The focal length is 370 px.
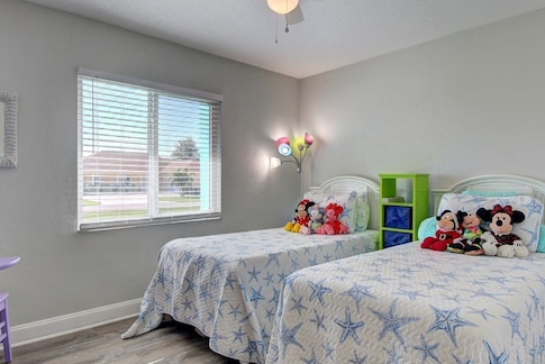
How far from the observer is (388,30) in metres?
3.19

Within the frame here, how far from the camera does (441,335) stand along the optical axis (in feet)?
4.47

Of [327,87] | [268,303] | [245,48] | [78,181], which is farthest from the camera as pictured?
[327,87]

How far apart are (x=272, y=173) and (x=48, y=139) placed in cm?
233

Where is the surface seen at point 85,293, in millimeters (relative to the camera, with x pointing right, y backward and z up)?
(-1507, -2980, -904)

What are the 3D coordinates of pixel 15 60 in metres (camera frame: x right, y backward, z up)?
(-1.84, -2.65, 0.87)

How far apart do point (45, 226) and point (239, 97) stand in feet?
7.38

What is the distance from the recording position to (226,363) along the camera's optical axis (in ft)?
7.87

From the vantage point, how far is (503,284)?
1.72 meters

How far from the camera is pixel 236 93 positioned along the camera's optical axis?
403cm

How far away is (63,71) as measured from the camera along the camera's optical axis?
286cm

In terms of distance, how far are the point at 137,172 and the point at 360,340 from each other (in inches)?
96.5

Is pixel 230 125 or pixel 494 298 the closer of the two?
pixel 494 298

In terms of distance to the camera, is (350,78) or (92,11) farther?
(350,78)

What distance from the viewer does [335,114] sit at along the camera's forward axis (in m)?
4.29

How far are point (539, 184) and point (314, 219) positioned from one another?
179 cm

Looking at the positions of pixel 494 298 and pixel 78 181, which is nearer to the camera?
pixel 494 298

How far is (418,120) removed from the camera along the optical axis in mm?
3542

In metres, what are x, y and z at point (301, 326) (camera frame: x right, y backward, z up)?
(0.15, -1.83, -0.72)

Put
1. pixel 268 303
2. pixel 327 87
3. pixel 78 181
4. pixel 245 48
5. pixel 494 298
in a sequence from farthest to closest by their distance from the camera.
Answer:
1. pixel 327 87
2. pixel 245 48
3. pixel 78 181
4. pixel 268 303
5. pixel 494 298

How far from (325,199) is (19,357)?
2.70m

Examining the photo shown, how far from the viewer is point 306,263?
109 inches

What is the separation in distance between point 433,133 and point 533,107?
791 mm
